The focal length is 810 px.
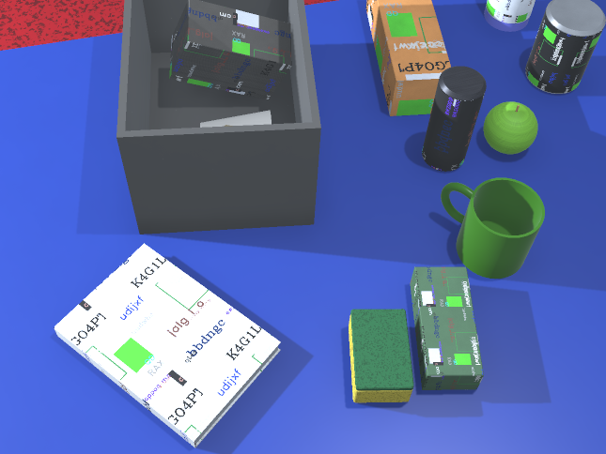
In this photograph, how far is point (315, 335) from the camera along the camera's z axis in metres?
0.863

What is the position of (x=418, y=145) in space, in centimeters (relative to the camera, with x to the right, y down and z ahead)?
(14.5, -10.2, 101.5)

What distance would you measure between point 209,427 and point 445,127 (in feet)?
1.382

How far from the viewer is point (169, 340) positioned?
83.3cm

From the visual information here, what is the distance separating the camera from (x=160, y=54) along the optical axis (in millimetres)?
1087

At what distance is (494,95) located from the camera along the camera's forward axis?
106.9 cm

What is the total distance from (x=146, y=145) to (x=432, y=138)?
345mm

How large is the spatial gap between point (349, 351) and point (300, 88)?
0.305m

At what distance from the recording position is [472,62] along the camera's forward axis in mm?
1102

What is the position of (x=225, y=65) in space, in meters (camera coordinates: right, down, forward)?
(-0.093, -0.193, 0.961)

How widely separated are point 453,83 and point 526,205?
157mm

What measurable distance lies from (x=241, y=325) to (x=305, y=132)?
21.0cm

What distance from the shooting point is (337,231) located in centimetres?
93.9

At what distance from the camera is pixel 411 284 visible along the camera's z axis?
0.895 m

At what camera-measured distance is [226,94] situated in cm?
105.1

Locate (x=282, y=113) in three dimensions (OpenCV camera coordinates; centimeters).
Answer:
(-2.6, -14.5, 103.4)

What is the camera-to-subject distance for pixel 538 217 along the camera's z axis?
872 mm

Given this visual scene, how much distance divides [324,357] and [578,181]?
1.296 ft
